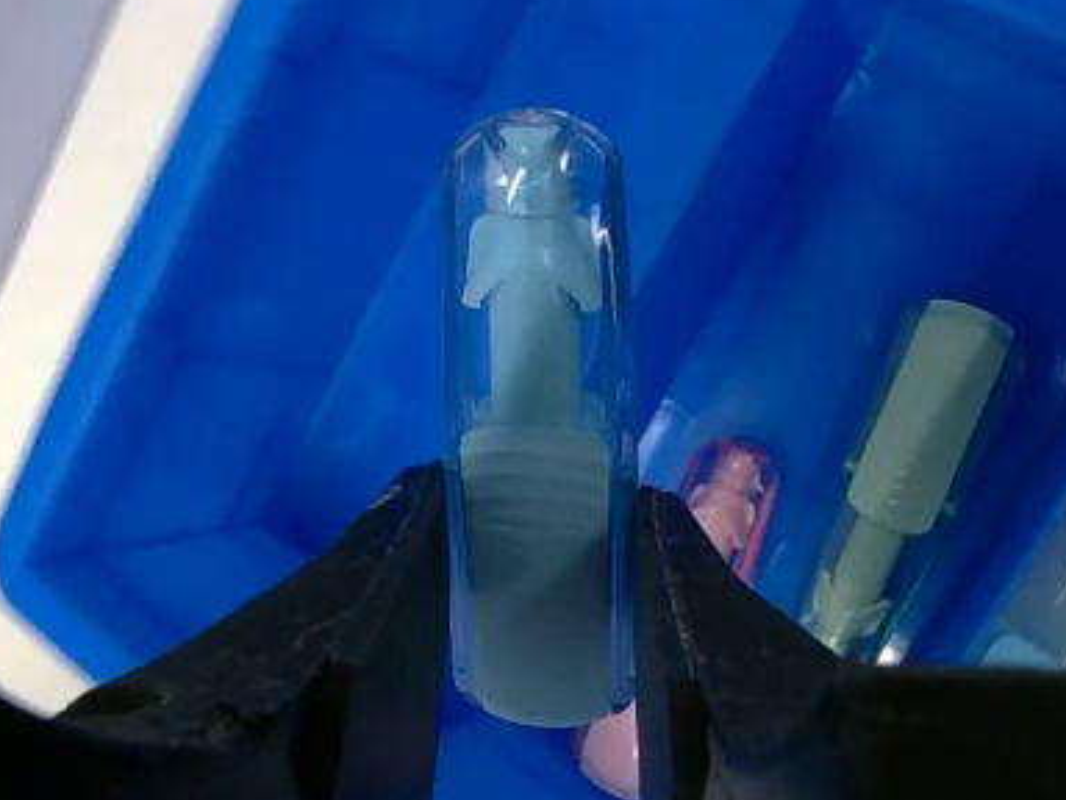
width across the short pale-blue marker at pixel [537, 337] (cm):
2.4
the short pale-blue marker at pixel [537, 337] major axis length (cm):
8.1
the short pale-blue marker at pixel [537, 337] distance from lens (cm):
13.5
